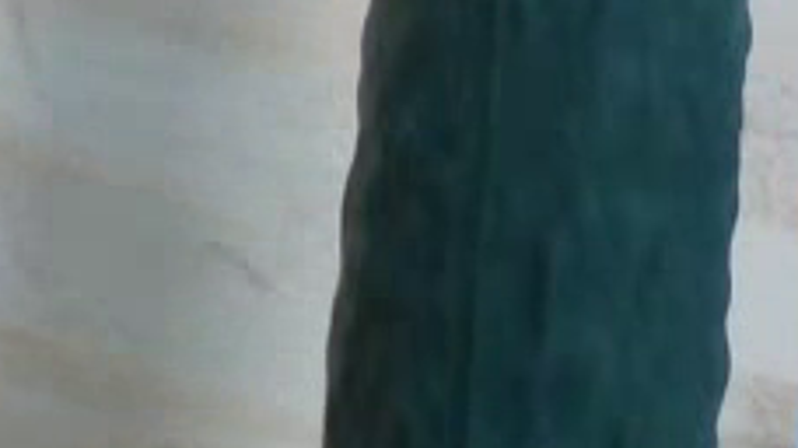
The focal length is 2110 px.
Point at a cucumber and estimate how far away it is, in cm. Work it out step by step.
Position in the image: (526, 348)
Edges: (343, 256), (724, 274)
Apparent span = sqrt((724 - 343)**2 + (274 - 256)**2) = 381 px
Physical span ~ 3.2 cm
Distance = focal length * physical span / apparent span = 2110 * 3.2 / 381 = 17.7 cm
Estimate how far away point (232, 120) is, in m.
0.293
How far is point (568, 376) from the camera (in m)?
0.173
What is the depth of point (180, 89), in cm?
29.1
